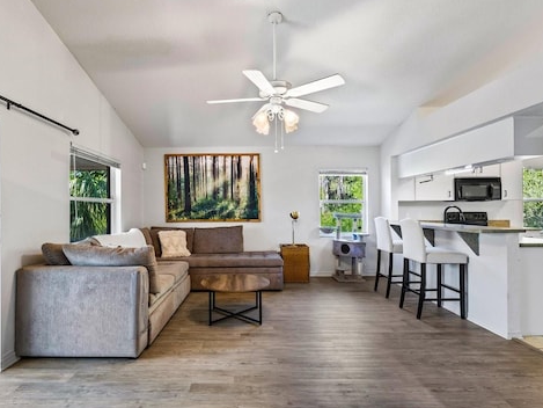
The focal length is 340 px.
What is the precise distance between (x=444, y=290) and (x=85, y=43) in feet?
16.2

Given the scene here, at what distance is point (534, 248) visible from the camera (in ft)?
11.1

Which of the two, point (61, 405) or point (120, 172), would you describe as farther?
point (120, 172)

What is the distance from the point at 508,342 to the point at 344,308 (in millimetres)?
1541

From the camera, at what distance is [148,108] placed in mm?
4575

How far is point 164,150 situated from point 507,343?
210 inches

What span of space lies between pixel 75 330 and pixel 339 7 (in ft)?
11.6

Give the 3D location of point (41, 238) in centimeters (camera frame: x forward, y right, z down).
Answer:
(291, -211, 31)

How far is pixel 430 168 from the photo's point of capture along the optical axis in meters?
4.84

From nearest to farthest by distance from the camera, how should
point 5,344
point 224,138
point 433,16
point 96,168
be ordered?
1. point 5,344
2. point 433,16
3. point 96,168
4. point 224,138

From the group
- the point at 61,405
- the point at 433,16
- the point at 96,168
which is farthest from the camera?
the point at 96,168

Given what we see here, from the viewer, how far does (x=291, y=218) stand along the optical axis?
19.8ft

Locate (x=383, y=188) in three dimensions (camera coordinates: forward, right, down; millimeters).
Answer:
(6022, 1928, -270)

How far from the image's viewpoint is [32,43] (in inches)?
110

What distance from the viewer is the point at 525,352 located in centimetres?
290

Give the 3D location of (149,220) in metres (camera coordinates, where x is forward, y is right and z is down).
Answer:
(5.88, -2.20, 0.30)

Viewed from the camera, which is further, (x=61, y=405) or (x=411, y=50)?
(x=411, y=50)

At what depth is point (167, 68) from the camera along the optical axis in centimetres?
377

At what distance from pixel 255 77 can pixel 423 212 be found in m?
4.33

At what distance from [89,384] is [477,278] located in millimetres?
3683

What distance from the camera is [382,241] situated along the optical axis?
483 centimetres

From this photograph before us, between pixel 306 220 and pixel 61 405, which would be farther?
pixel 306 220

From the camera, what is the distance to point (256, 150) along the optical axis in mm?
5982
